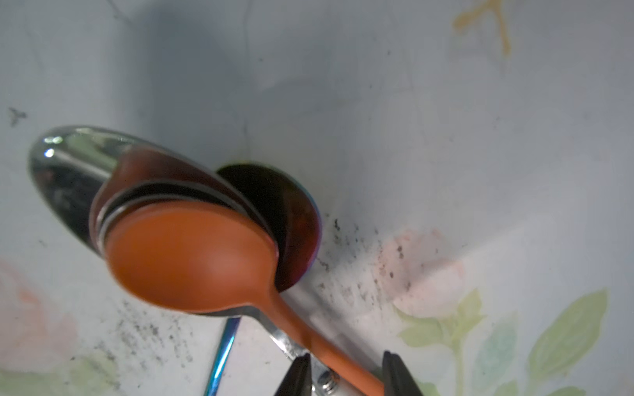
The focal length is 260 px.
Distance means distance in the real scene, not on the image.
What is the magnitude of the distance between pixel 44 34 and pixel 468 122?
5.03 inches

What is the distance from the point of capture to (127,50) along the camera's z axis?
8.1 centimetres

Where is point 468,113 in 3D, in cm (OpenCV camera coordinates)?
(5.2, -2.7, 8.7)

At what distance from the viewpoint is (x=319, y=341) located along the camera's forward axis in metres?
0.101

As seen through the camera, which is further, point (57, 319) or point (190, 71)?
point (57, 319)

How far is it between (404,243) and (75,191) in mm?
101

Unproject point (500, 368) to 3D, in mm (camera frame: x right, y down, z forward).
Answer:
(93, 81, 121)

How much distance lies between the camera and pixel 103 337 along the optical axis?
4.31 inches

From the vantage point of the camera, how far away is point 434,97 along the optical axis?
85mm

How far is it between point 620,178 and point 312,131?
0.398 ft

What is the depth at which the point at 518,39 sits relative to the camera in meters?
0.081

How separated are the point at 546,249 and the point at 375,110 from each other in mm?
92

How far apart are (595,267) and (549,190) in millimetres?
47

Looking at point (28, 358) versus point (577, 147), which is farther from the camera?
point (28, 358)

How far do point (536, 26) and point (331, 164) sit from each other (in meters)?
0.076

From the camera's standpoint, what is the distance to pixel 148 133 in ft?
0.287

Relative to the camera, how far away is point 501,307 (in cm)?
11.0

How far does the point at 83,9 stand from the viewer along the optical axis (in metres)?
0.079

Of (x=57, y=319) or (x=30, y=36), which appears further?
(x=57, y=319)

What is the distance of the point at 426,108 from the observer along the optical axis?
0.283 feet

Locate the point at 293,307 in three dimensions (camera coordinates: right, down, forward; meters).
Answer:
(-0.009, 0.042, 0.107)
